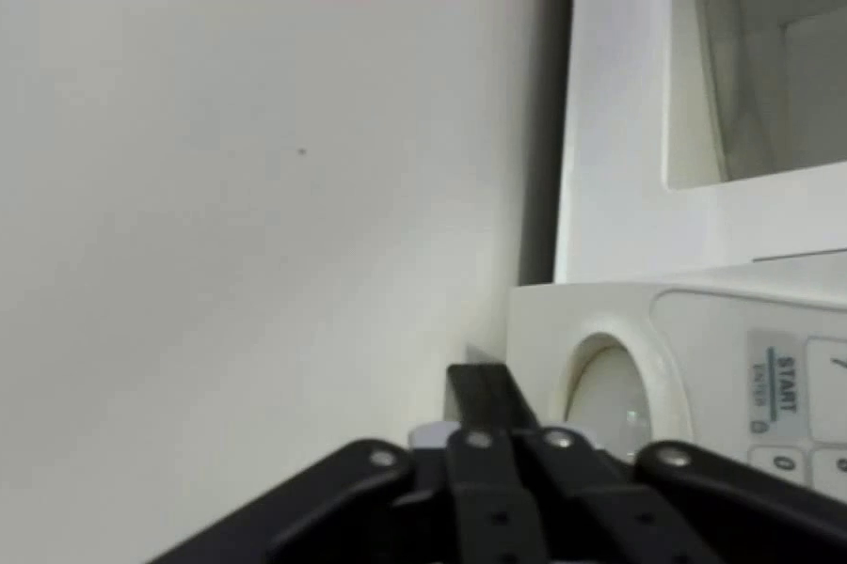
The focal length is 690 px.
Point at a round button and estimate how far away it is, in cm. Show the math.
Pixel: (609, 399)
Edge pixels: (577, 383), (649, 415)
Span in pixels = sqrt((649 - 577)^2 + (415 - 383)^2) = 79 px
Physical span: about 1.9 cm
Distance from the camera = focal length * physical span / span in pixels = 690 * 1.9 / 79 = 16.6 cm
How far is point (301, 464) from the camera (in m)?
0.145
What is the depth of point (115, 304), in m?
0.111
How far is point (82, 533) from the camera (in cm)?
10.5
